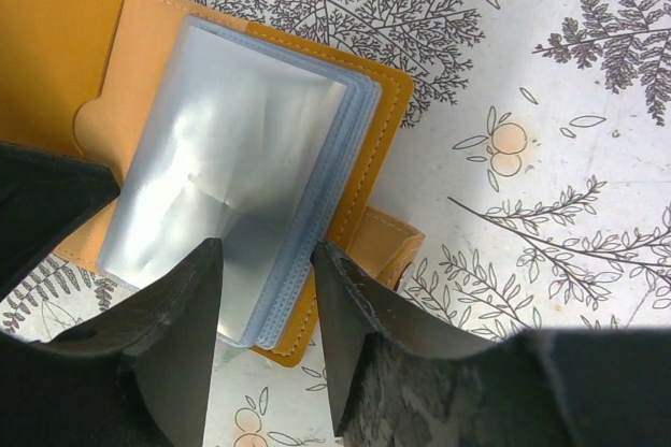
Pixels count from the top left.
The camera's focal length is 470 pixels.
How far apart sideways are the gripper tips and the card holder @ column 56, row 32, and in what direction? Roughly is fine. Say it as you would aloud.
Left: seventy-two millimetres.
If we only count the gripper's forward direction, how far is the card holder @ column 56, row 32 from the fingertips? Roughly is fine. Say it as you would aloud.
Sixty-one millimetres.
